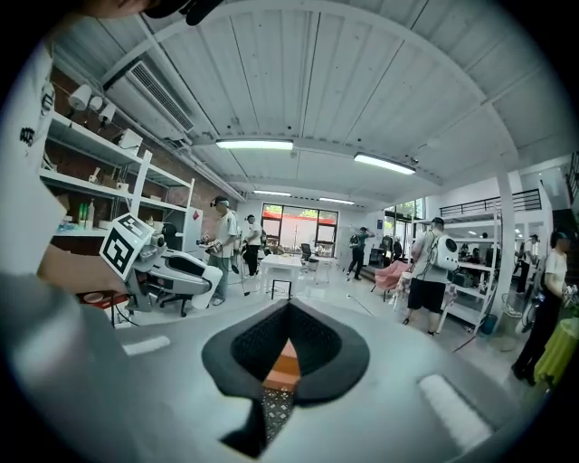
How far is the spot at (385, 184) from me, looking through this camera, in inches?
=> roughly 125.1 inches
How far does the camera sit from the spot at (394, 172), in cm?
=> roughly 248.3 centimetres
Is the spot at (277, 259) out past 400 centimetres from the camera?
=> no
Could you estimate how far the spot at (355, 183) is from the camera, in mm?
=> roughly 3472 millimetres
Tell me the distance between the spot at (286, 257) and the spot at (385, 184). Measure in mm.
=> roughly 3272 millimetres
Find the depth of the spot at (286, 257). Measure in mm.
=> roughly 2556 millimetres
